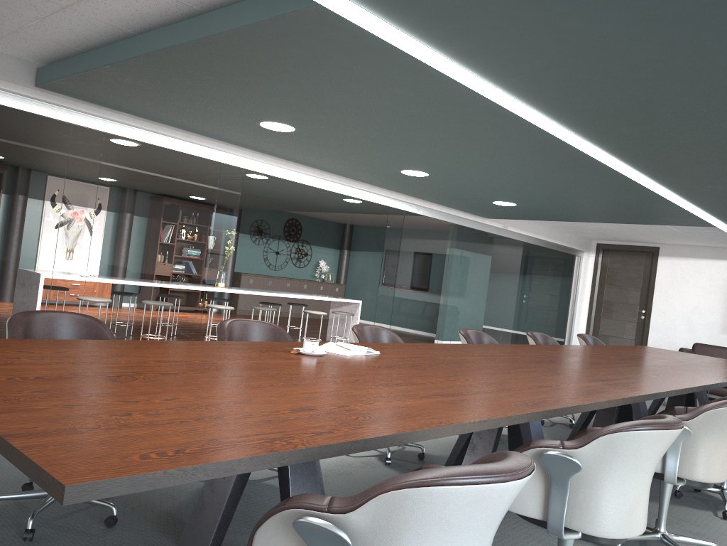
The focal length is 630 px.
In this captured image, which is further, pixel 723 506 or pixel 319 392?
pixel 723 506

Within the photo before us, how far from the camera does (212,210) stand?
5.38m

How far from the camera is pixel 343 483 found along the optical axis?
324 centimetres

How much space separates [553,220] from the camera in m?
7.63

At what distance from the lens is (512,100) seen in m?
3.10

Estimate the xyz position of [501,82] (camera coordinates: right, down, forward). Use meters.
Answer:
(0.63, -0.88, 2.89)

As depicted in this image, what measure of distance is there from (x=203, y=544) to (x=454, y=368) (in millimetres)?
1356

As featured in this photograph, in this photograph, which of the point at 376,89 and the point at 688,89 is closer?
the point at 688,89

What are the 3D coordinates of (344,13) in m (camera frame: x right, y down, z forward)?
(-0.07, -0.95, 2.32)

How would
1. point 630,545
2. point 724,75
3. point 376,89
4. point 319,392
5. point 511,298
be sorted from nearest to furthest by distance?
1. point 319,392
2. point 724,75
3. point 630,545
4. point 376,89
5. point 511,298

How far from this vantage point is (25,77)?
414cm

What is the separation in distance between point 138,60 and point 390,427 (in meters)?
2.59

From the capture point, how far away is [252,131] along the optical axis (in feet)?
15.5

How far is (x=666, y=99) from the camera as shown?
2847mm

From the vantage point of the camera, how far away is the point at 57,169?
4.43m

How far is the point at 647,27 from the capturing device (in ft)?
7.04

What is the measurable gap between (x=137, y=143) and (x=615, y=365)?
149 inches

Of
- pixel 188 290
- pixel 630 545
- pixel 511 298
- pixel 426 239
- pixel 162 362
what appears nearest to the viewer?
pixel 162 362

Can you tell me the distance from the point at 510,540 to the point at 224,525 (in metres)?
1.42

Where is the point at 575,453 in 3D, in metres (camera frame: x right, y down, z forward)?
(0.62, 0.53, 1.84)

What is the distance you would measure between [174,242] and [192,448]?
419 centimetres

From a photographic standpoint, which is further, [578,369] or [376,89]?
[578,369]

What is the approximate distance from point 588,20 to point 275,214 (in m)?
11.5
